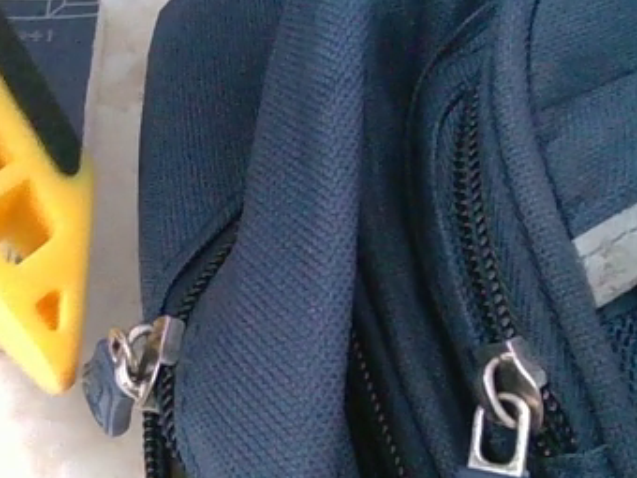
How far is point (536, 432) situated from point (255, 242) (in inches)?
1.62

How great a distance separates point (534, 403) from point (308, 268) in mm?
31

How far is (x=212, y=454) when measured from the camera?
8.3 cm

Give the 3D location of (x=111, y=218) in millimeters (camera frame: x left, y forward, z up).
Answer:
(67, 240, 6)

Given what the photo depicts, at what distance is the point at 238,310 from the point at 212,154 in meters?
0.044

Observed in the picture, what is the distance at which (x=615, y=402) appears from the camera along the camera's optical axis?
0.288 feet

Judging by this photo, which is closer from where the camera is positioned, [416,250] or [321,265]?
[321,265]

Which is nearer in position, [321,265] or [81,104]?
[321,265]

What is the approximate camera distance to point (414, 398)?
3.89 inches

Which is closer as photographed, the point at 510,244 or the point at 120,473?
the point at 510,244

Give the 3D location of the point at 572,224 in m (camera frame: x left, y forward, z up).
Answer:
(-0.034, 0.100, 0.002)

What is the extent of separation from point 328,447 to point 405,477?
0.026 meters

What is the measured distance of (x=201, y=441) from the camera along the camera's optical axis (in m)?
0.085

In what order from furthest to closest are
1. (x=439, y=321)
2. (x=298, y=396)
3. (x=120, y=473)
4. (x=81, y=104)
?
1. (x=81, y=104)
2. (x=120, y=473)
3. (x=439, y=321)
4. (x=298, y=396)

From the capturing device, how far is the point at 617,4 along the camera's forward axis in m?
0.119

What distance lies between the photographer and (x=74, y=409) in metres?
0.211

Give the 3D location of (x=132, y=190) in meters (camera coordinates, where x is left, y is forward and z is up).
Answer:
(0.062, 0.246, 0.016)

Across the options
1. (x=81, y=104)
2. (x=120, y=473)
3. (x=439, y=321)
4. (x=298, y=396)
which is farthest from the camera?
(x=81, y=104)

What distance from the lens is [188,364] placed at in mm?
92

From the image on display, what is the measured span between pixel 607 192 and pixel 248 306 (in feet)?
0.171

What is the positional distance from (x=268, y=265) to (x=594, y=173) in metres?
0.048

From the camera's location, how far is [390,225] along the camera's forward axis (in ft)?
0.350

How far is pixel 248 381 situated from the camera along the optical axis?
0.084 m
